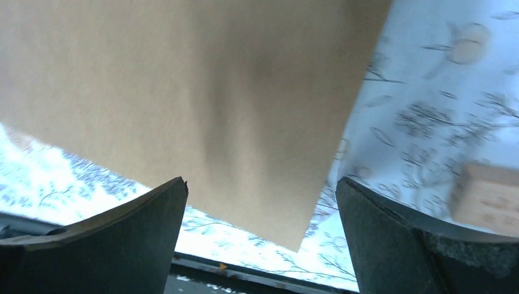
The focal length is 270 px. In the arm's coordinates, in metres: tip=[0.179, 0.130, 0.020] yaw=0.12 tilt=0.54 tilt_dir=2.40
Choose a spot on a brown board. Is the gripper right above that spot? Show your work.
Brown board: pixel (199, 90)
Going straight down, the gripper lands at: (271, 166)
Gap right in the image: about -0.046 m
Gap up in the image: about 0.045 m
Image right, in the arm's axes = (cos(yaw), sin(yaw)) = (cos(0.12), sin(0.12)) = (0.993, 0.120)
Image up, in the arm's axes = (-sin(yaw), cos(yaw)) = (-0.120, 0.993)
Move = gap right * image right + gap up * image up = -0.046 * (0.993, 0.120) + 0.045 * (-0.120, 0.993) = (-0.051, 0.039) m
Target = tip + move = (0.179, 0.130) + (-0.051, 0.039) = (0.128, 0.169) m
Length of the move = sqrt((-0.051)^2 + 0.039^2) = 0.064 m
Lined up (within 0.02 m)? 0.064 >= 0.02, so no
